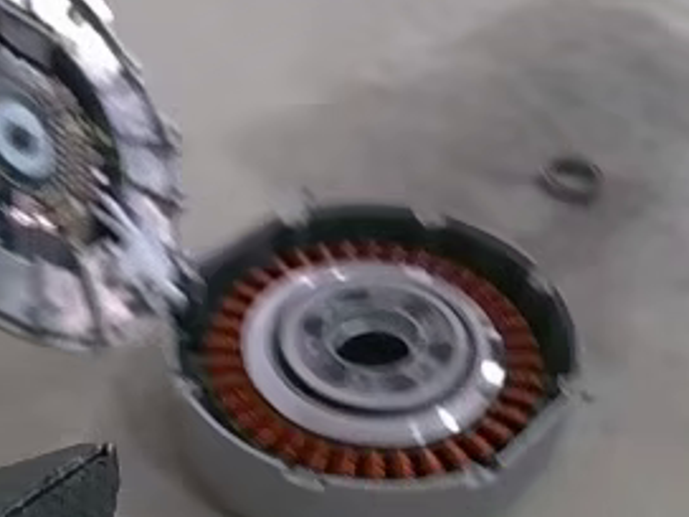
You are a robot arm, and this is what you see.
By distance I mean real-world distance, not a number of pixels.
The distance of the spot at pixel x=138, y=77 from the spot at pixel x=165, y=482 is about 0.097 metres.
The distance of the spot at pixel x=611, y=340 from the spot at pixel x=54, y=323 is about 0.147 metres.
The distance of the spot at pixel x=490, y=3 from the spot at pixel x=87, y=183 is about 0.238 metres.
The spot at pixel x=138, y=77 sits 0.244 metres from the camera.
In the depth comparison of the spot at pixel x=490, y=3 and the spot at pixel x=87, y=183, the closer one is the spot at pixel x=87, y=183.
